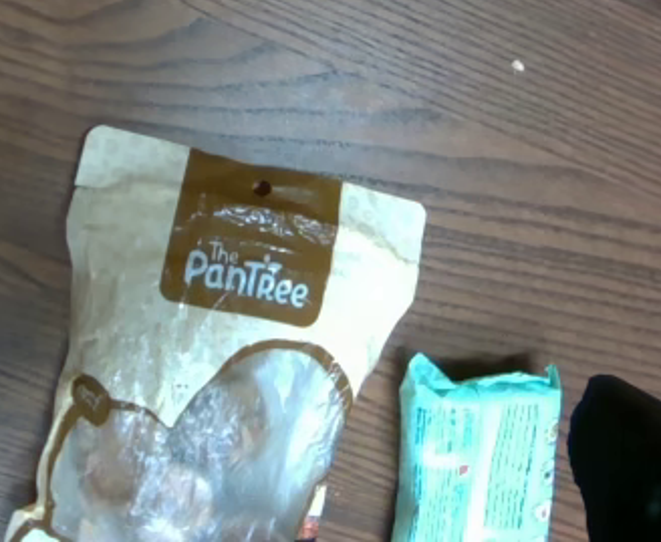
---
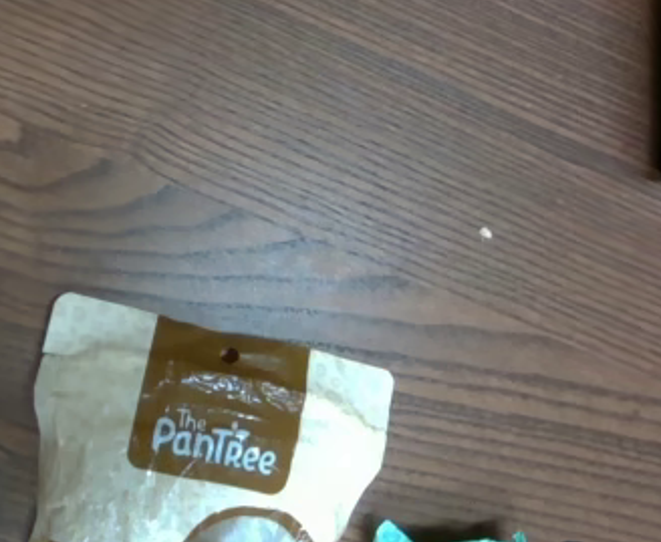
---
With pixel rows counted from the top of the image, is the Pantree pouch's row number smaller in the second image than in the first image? No.
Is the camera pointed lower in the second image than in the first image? No.
